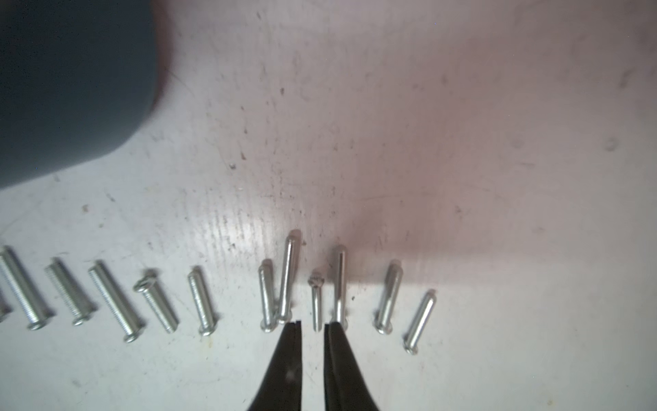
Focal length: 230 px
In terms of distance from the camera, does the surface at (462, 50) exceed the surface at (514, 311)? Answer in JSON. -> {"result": false}
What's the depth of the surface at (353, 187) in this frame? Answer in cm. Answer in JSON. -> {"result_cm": 9.9}
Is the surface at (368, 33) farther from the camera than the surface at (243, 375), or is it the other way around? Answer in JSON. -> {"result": "surface at (243, 375)"}
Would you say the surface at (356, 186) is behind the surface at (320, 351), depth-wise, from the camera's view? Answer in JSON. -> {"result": false}
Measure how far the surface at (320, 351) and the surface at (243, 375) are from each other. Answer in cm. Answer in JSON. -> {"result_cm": 5.4}
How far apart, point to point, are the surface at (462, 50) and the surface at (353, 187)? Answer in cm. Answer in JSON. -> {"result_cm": 5.9}
